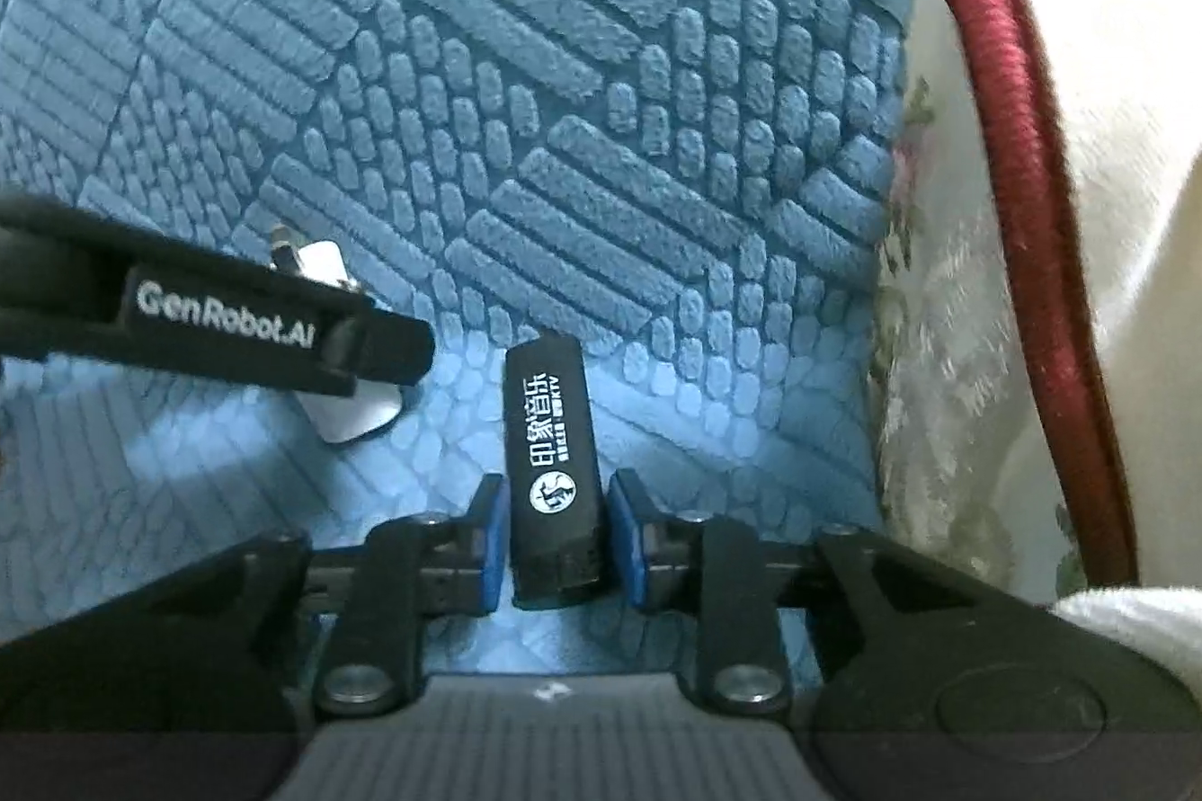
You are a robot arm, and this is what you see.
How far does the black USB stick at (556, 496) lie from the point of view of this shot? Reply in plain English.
The black USB stick at (556, 496) has a depth from the camera of 13.9 centimeters.
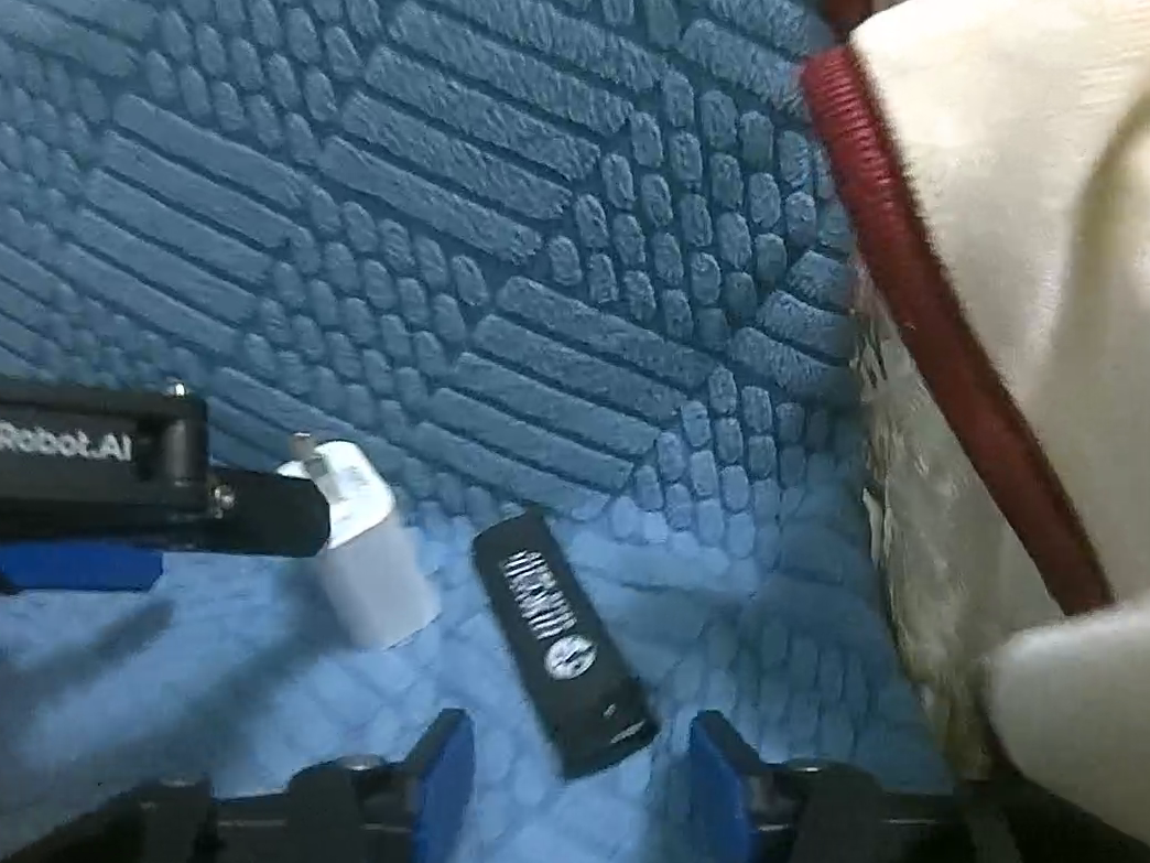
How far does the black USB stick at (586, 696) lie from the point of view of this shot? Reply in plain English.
The black USB stick at (586, 696) has a depth from the camera of 19.5 centimeters.
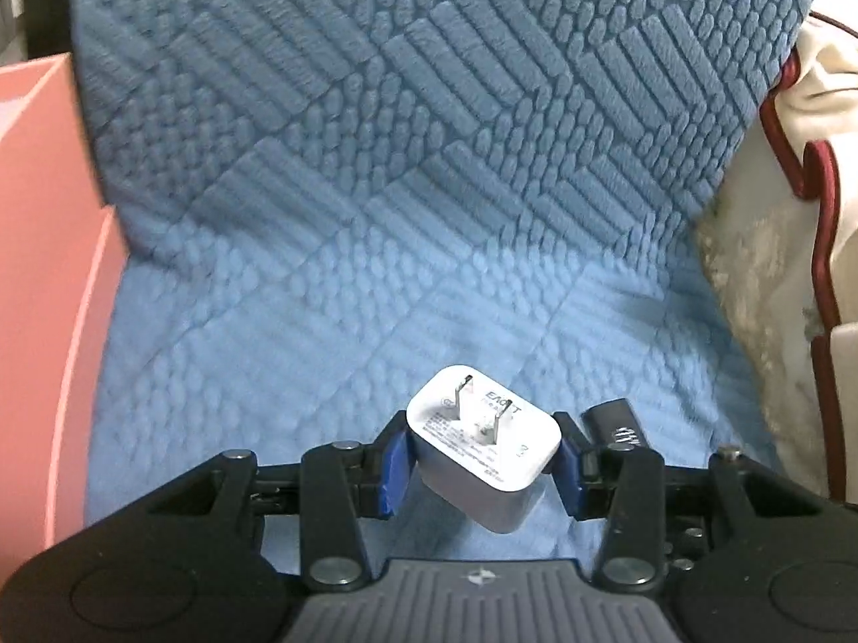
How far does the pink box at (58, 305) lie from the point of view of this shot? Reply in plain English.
The pink box at (58, 305) has a depth from the camera of 13.9 centimeters.
